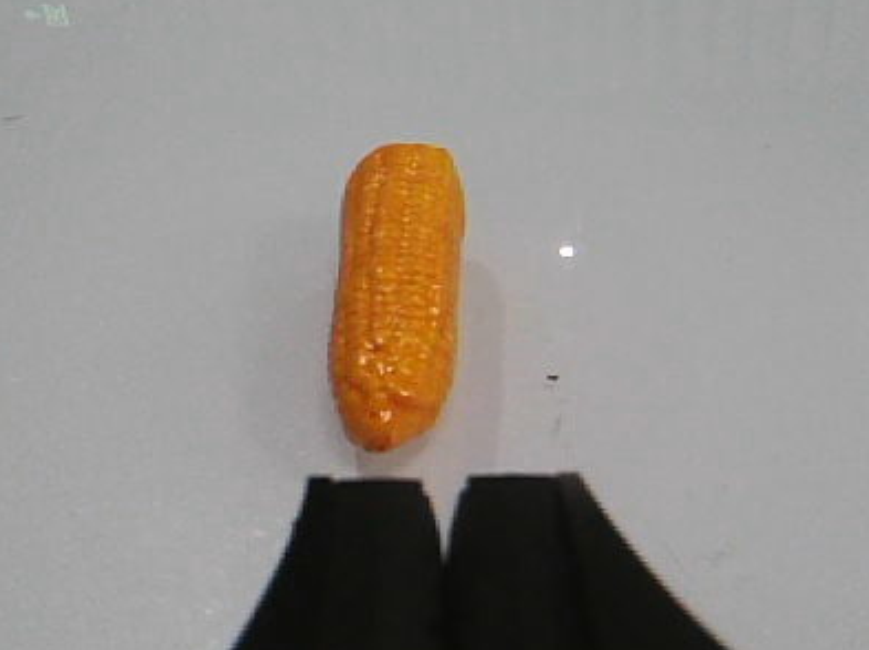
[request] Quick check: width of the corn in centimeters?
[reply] Approx. 3.7cm
